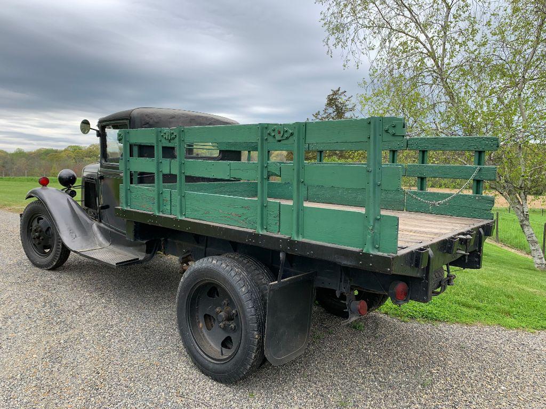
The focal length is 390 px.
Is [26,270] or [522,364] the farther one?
[26,270]

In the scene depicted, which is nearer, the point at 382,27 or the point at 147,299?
the point at 147,299

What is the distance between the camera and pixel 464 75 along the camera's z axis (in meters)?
9.90

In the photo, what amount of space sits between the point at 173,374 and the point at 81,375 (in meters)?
0.69

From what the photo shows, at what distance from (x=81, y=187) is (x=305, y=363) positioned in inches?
173

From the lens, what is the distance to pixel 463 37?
33.6 feet

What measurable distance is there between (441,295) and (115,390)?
4.01 meters

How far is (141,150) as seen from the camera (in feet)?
14.7

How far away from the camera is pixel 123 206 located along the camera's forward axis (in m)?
3.97

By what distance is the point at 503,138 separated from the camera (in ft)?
29.2

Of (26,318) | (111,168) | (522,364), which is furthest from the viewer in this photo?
(111,168)

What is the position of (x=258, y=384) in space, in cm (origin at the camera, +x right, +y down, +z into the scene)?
(-11, 138, 298)

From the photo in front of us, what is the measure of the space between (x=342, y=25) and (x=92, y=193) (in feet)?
28.8

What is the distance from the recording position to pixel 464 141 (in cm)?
404

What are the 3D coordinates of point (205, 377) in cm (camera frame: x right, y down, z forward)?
(-54, 137, 307)

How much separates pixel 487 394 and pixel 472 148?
2298 mm

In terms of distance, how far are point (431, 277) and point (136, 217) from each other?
8.87 ft

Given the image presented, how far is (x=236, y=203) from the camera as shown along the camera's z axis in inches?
117

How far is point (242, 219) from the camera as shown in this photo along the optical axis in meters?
2.92

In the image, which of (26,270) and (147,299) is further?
(26,270)

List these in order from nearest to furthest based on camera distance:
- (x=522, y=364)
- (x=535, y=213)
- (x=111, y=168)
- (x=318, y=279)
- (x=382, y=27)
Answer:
(x=318, y=279) → (x=522, y=364) → (x=111, y=168) → (x=382, y=27) → (x=535, y=213)

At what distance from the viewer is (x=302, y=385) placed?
117 inches

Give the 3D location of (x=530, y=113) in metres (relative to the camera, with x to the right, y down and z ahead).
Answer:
(6.08, -2.16, 9.17)
